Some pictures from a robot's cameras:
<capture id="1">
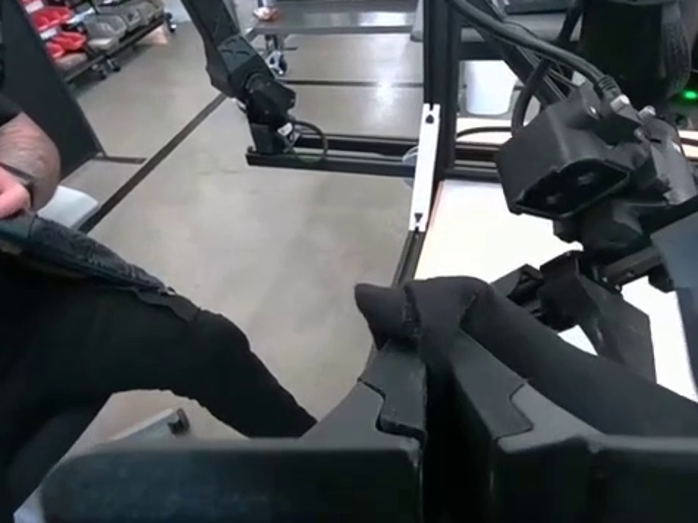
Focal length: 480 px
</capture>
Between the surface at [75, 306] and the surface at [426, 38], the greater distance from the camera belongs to the surface at [75, 306].
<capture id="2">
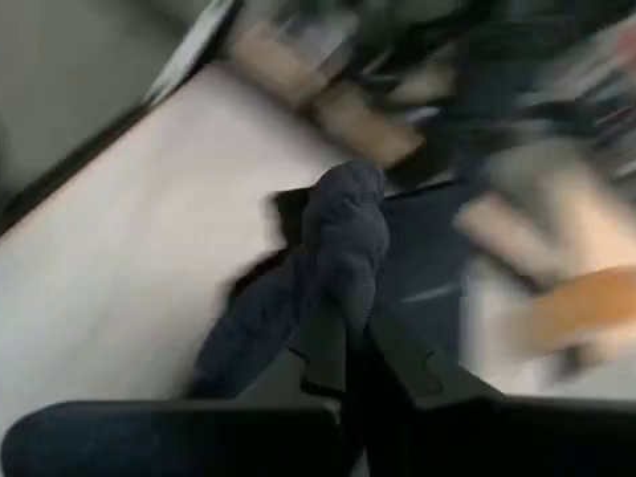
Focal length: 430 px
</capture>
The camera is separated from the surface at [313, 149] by 673 mm.
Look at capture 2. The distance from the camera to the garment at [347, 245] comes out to 104 mm.
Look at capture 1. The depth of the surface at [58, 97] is 2127 mm.
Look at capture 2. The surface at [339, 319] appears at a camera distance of 88 mm.
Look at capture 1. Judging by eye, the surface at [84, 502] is 36 mm from the camera.
